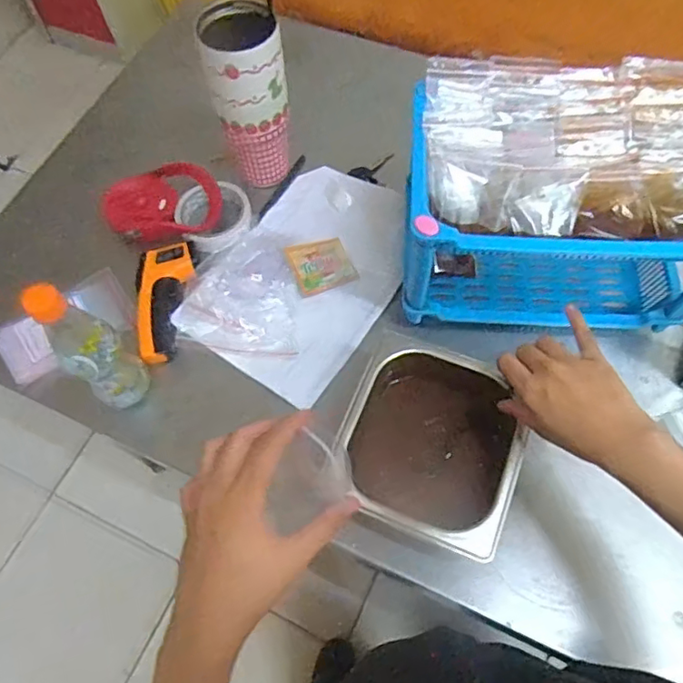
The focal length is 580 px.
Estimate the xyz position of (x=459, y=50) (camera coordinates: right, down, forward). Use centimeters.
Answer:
(38.4, -95.0, 189.8)

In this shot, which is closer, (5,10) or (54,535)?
(54,535)

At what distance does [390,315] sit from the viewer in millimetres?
694

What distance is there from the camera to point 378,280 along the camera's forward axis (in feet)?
2.345

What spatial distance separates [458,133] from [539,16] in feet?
5.262

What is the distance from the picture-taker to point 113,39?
6.641 ft

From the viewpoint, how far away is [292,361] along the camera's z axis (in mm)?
680

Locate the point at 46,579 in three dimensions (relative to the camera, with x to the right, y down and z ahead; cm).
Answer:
(-73.6, 59.3, 145.3)

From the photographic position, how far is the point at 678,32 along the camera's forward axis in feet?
5.405

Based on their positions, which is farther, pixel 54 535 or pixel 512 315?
pixel 54 535

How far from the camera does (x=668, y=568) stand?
580mm

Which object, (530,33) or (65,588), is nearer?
(65,588)

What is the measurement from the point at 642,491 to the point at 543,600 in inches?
8.24

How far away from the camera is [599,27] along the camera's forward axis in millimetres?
1780

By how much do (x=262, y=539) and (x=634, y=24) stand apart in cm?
193.1

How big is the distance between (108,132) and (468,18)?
1540 mm

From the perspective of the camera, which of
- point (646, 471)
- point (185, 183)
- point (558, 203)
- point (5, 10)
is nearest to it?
point (646, 471)

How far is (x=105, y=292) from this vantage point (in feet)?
2.359

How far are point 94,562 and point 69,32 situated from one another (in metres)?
1.720

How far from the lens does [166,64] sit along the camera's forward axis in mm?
867

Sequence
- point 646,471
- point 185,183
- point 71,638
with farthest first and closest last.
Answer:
point 71,638
point 185,183
point 646,471

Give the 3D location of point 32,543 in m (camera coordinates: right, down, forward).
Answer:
(-0.779, 0.509, 1.465)

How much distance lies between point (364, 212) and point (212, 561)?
0.512 meters
